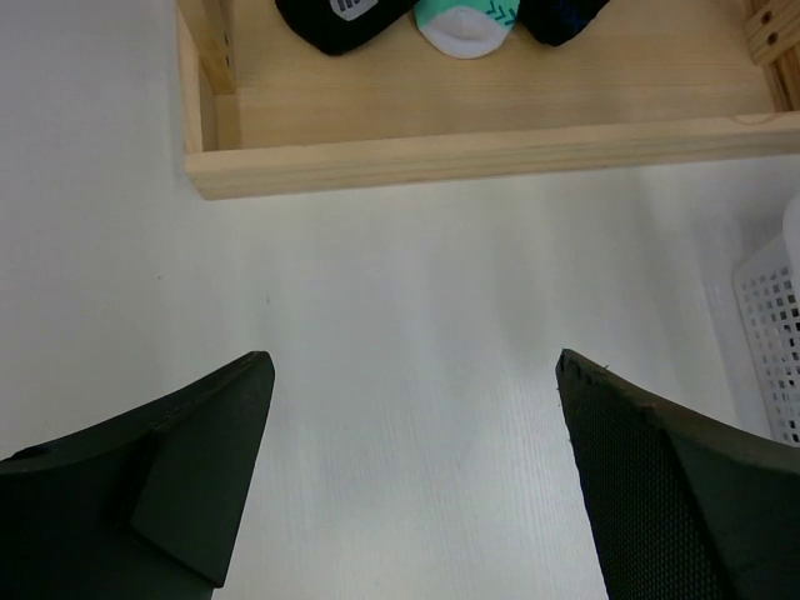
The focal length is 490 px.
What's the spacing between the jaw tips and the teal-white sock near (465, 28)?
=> ~38.1 centimeters
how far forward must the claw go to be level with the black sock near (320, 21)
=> ~36.4 centimeters
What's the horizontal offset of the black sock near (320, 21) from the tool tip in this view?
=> 7.8 centimeters to the left
